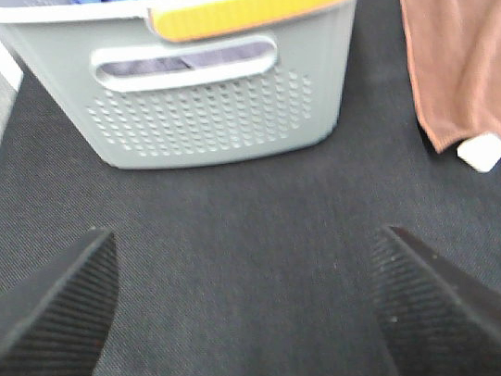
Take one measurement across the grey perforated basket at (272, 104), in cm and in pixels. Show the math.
Real size ≈ 25.4 cm
Edges: (0, 32), (340, 97)
Size in pixels = sqrt((340 - 0)^2 + (97 - 32)^2) = 346 px
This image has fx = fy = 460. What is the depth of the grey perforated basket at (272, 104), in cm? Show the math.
Distance = focal length * real size / size in pixels = 460 * 25.4 / 346 = 33.8 cm
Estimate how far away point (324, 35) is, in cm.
30.6
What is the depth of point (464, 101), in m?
0.425
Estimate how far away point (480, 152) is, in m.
0.387
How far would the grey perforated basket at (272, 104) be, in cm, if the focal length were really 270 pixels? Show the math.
Distance = focal length * real size / size in pixels = 270 * 25.4 / 346 = 19.8 cm
